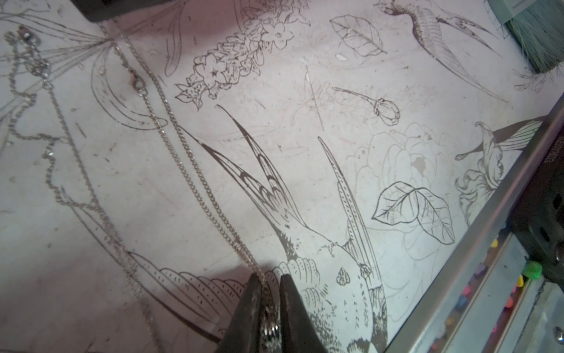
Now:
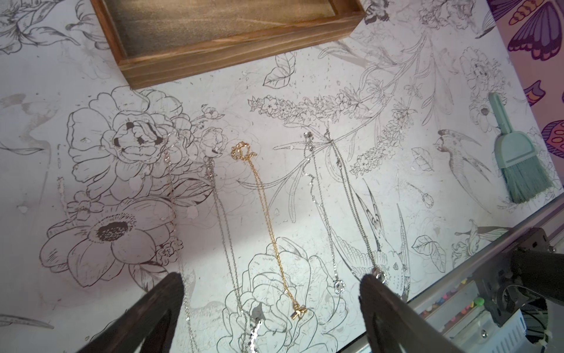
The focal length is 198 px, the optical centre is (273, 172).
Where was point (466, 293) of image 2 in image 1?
[505, 266]
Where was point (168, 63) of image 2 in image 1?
out of view
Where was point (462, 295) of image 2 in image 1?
[500, 272]
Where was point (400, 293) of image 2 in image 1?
[367, 334]
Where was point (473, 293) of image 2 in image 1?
[518, 259]
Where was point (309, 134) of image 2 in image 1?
[25, 33]
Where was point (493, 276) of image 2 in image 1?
[546, 213]
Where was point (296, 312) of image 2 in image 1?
out of view
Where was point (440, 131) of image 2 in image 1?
out of view
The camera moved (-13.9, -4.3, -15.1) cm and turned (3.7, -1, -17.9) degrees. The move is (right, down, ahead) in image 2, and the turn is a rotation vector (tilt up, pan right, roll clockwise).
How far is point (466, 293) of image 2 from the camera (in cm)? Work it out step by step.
In image 1: (505, 266)
Lens distortion: small, but non-square pixels can throw off triangulation
Estimated depth ~ 28.4 cm
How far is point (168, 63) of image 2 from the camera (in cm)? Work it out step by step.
In image 1: out of view, so can't triangulate
Estimated depth ~ 18.5 cm
